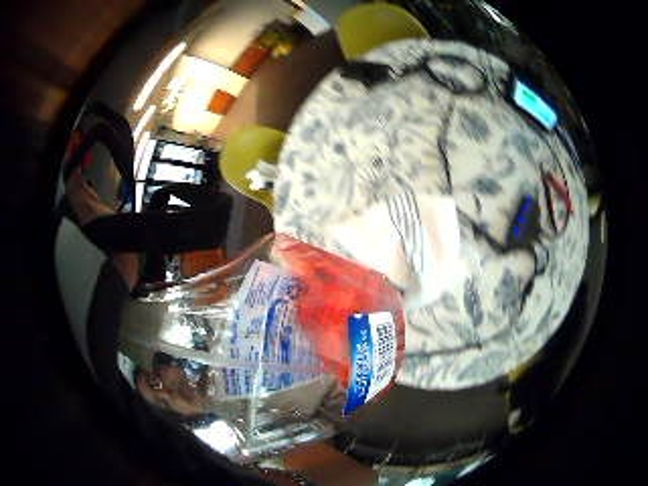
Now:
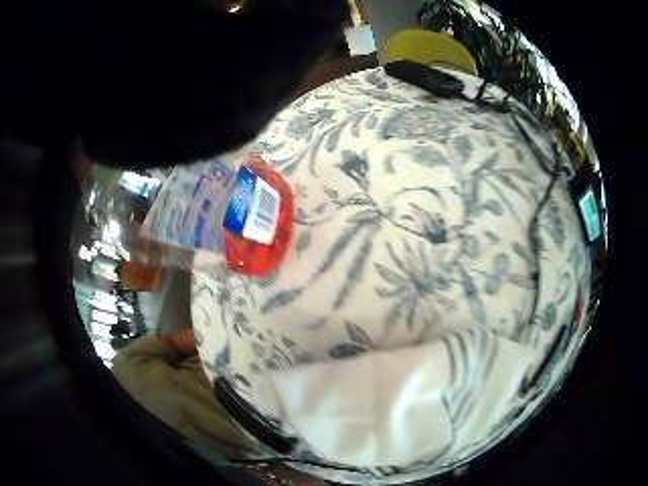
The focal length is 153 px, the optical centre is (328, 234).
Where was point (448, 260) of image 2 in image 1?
[386, 171]
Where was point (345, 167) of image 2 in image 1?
[335, 150]
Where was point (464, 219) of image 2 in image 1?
[391, 151]
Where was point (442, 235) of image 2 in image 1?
[380, 162]
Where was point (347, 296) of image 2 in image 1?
[350, 200]
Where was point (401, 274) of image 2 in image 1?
[368, 183]
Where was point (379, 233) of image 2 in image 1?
[355, 172]
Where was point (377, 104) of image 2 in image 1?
[341, 107]
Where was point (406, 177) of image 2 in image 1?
[361, 144]
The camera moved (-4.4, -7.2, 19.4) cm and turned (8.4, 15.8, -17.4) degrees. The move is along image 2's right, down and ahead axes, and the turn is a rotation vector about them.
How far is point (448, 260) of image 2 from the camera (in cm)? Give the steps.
In image 1: (386, 171)
Lens distortion: too large to triangulate
Estimated depth ~ 10.5 cm
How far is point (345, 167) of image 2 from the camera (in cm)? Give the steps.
In image 1: (335, 150)
Lens distortion: too large to triangulate
Estimated depth ~ 15.3 cm
